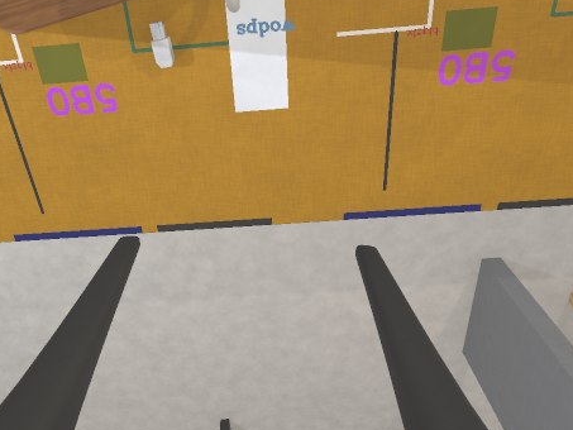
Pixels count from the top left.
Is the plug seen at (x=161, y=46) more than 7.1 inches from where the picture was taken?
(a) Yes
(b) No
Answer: (a)
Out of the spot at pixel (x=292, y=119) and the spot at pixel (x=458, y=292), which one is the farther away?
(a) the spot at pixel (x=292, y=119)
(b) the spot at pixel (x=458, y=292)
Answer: (b)
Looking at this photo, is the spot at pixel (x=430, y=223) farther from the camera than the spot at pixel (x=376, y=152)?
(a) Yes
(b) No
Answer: (a)
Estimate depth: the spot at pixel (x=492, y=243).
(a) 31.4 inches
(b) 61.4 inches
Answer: (b)
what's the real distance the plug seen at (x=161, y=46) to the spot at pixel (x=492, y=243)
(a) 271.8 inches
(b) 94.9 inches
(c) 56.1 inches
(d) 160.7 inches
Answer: (c)
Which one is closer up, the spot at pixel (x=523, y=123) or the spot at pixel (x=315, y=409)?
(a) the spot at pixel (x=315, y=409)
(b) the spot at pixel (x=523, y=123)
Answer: (b)
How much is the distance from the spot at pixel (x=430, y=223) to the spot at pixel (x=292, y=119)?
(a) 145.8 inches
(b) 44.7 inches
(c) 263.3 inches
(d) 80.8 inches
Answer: (b)
